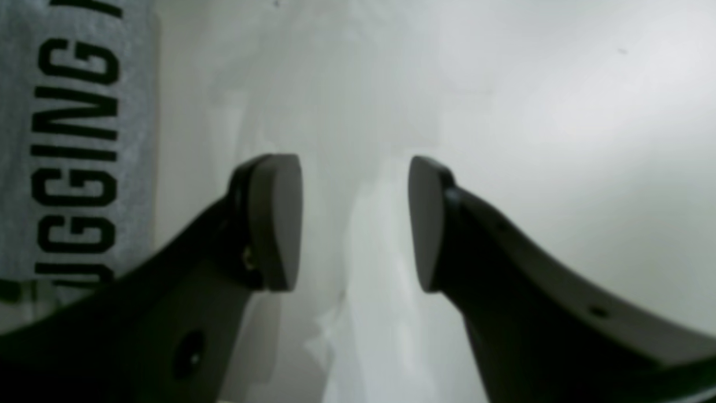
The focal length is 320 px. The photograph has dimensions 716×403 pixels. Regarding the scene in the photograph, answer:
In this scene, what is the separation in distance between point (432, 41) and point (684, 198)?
0.193 m

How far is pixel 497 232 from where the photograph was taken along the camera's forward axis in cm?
7.3

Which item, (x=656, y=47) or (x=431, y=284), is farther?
(x=656, y=47)

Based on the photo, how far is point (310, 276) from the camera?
0.664ft

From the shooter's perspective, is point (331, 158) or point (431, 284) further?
point (331, 158)

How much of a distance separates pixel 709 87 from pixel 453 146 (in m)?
0.176

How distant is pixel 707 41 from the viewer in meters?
0.209

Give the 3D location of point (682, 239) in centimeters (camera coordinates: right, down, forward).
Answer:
(21.1, 2.5, 20.5)

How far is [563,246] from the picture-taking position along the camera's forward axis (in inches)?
8.04

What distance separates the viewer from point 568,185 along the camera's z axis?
0.676 ft

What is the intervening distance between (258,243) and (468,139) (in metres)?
0.164

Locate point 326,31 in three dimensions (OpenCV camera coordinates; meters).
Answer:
(-0.021, -0.112, 0.208)

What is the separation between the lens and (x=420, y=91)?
8.16 inches

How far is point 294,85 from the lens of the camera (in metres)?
0.207

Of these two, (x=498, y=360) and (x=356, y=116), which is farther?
(x=356, y=116)

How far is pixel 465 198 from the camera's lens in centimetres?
8.5

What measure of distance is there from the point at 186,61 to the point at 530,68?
22.6 cm

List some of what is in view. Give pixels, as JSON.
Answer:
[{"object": "T-shirt", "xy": [13, 139]}]
